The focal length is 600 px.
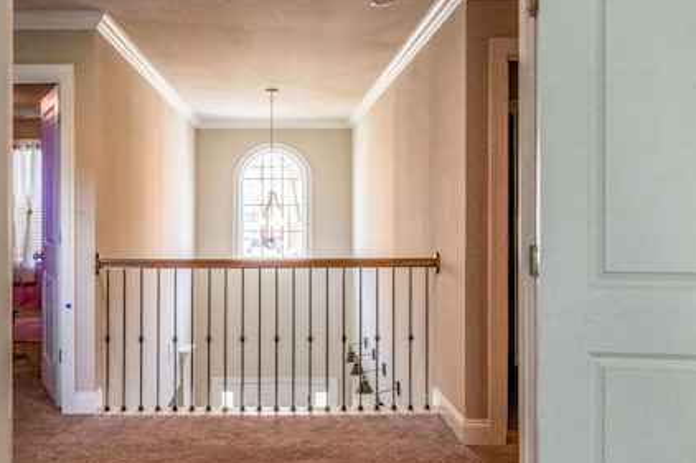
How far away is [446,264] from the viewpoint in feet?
12.4

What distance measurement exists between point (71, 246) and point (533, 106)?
3093mm

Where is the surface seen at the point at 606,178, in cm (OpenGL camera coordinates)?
(68, 14, -166)

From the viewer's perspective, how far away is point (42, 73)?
3.65 metres

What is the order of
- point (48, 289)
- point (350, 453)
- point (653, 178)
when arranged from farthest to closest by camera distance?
point (48, 289) → point (350, 453) → point (653, 178)

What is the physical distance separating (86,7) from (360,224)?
4.97 metres

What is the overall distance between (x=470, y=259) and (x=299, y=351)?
5857mm

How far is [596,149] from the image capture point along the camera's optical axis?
165cm

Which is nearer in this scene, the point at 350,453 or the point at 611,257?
the point at 611,257

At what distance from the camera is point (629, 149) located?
1649mm

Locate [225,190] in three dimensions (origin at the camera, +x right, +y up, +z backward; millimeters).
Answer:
(-1892, 633, -8943)

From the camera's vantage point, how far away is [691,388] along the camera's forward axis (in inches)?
66.2

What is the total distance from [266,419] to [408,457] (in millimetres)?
963

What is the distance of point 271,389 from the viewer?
911 cm

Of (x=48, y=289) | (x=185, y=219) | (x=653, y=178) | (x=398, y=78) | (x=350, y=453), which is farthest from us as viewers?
(x=185, y=219)

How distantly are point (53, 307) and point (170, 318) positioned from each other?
8.73 feet

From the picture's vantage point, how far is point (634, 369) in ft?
5.54

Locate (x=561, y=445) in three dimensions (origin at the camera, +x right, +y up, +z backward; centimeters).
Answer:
(56, -57, -170)

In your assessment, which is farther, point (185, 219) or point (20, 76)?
point (185, 219)

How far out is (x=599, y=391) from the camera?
169 centimetres

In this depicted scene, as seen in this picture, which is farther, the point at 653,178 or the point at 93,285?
the point at 93,285

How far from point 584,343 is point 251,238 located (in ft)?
25.6

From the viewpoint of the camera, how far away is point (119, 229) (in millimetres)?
4375
